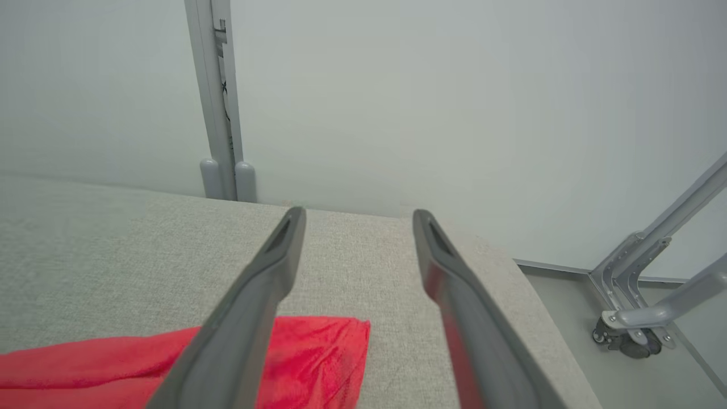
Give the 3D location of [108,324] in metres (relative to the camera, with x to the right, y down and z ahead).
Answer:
(-0.179, 0.087, 0.188)

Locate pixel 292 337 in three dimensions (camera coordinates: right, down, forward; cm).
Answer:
(-5.0, 9.8, 19.9)

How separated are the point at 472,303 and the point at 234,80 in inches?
20.78

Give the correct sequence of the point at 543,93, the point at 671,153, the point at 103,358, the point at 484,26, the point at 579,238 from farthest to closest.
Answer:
the point at 579,238
the point at 671,153
the point at 543,93
the point at 484,26
the point at 103,358

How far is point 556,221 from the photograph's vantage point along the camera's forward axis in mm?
662

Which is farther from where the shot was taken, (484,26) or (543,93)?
(543,93)

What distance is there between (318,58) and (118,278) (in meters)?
0.396

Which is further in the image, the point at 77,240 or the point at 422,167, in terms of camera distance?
the point at 422,167

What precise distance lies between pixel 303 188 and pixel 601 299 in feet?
2.717

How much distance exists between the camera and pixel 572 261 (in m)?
0.754

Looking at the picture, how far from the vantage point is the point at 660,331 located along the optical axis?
63.4cm

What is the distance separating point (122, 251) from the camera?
9.39 inches

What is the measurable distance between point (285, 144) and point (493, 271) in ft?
1.398

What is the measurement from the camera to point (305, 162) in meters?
0.574

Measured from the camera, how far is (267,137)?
1.772 ft

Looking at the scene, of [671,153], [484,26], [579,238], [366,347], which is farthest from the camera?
[579,238]

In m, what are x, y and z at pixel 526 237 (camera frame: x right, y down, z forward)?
(0.417, 0.091, 0.697)

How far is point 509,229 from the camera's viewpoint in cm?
68.1

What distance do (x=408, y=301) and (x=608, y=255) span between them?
2.614 ft

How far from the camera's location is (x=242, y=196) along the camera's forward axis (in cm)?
61.5

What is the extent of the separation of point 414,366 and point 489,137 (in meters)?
0.455

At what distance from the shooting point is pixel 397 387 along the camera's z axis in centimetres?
19.5

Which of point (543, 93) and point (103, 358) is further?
point (543, 93)
